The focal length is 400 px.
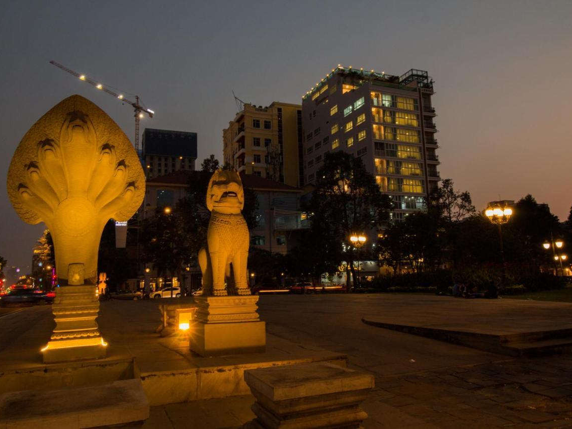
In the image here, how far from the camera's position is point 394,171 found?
54082mm

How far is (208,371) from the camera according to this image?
4.10 metres

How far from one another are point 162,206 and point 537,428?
33.9m

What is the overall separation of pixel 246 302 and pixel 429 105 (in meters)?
60.2

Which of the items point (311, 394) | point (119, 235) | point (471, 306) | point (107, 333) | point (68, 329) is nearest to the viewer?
point (311, 394)

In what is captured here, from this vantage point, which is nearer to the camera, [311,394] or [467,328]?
[311,394]

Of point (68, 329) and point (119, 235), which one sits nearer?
point (68, 329)

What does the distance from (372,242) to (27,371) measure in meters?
48.0

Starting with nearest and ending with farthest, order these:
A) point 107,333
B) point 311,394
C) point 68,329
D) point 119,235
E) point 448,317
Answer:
point 311,394, point 68,329, point 107,333, point 448,317, point 119,235

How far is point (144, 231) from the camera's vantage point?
30813mm

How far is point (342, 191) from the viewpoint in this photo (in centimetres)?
3370

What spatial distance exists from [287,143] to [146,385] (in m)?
67.6

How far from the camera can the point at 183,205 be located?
30.6m

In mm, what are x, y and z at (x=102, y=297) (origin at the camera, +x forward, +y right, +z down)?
(36141, -16335, 7411)

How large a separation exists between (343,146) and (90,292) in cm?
5590

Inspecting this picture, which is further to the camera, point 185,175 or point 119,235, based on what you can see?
point 185,175

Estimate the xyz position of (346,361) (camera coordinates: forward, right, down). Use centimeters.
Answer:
(487, 74, 180)

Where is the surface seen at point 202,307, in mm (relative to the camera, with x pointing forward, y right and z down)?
(5122, -1054, 1179)

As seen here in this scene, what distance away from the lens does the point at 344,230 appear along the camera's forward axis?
3392 cm

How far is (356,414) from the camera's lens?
2.44 m

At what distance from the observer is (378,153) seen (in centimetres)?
5339

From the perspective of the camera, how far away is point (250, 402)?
160 inches

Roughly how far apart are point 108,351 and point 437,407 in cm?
408
